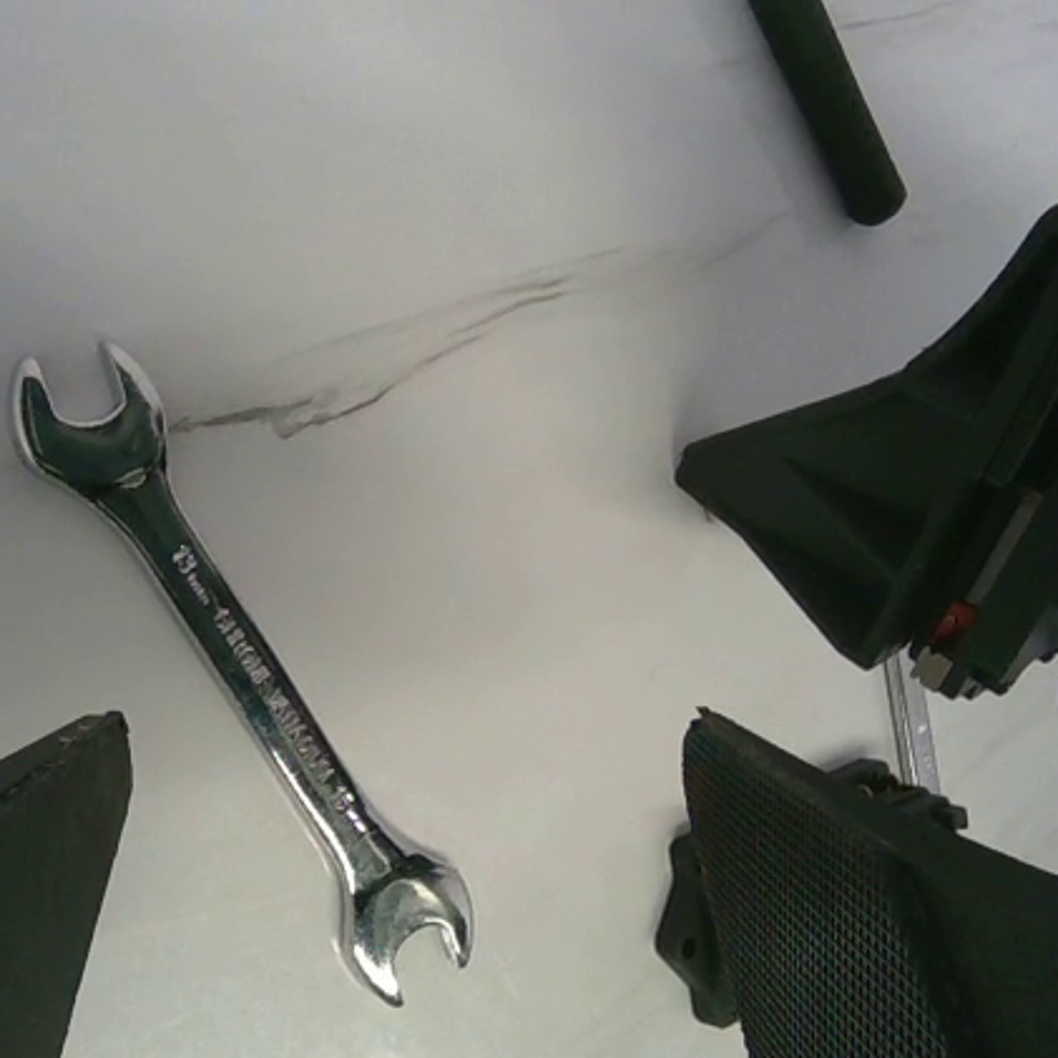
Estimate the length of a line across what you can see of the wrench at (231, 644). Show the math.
True span ≈ 12.9 cm
Edge pixels: (88, 422), (416, 931)
Span in pixels = sqrt((416 - 88)^2 + (931 - 422)^2) = 606 px
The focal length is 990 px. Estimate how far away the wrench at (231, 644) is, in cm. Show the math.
Depth = focal length * true span / span in pixels = 990 * 12.9 / 606 = 21.1 cm
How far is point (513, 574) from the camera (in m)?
0.245
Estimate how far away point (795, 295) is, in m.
0.309
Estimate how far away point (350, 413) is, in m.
0.222
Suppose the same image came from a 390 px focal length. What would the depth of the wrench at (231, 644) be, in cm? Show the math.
Depth = focal length * true span / span in pixels = 390 * 12.9 / 606 = 8.3 cm
